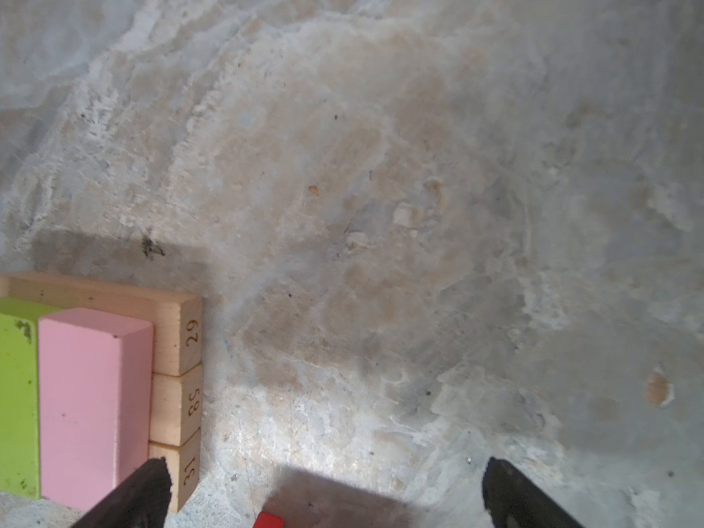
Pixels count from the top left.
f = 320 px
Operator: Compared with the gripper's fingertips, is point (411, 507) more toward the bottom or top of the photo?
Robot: Bottom
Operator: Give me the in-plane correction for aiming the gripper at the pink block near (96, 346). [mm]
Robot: Left by 69 millimetres, up by 29 millimetres
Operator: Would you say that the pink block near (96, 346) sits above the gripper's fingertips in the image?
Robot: Yes
